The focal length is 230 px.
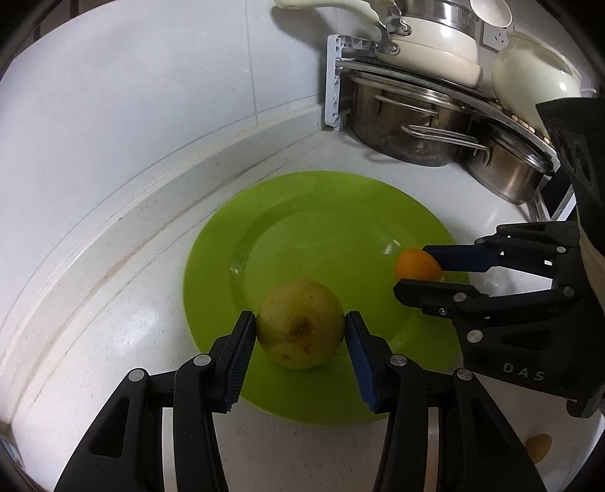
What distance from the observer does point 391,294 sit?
16.1 cm

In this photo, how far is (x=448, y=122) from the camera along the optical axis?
217mm

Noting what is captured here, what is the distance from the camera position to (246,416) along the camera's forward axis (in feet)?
0.376

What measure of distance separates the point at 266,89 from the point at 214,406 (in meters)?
0.309

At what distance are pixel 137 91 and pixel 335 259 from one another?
0.741ft

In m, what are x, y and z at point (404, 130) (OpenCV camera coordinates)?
(0.109, -0.133, 0.200)

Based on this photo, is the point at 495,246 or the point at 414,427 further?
the point at 495,246

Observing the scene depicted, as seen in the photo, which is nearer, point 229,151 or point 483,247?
point 483,247

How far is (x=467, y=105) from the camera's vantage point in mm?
192

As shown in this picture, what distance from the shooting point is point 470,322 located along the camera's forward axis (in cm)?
8.0

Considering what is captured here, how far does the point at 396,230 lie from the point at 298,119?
217mm

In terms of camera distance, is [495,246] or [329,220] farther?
[329,220]

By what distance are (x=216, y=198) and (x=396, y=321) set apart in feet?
0.698

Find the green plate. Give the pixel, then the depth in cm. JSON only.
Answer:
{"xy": [321, 212], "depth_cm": 21.2}

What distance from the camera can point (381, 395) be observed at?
6.3cm

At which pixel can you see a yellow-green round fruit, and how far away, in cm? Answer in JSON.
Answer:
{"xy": [300, 323], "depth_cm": 9.8}

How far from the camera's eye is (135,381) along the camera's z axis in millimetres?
56

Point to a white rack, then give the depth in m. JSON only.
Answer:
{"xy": [335, 81], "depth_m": 0.261}

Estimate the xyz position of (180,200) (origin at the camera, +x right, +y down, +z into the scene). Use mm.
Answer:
(-123, -58, 212)

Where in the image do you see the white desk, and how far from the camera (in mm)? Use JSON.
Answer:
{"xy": [113, 302], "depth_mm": 159}

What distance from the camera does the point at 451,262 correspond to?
13.4 centimetres
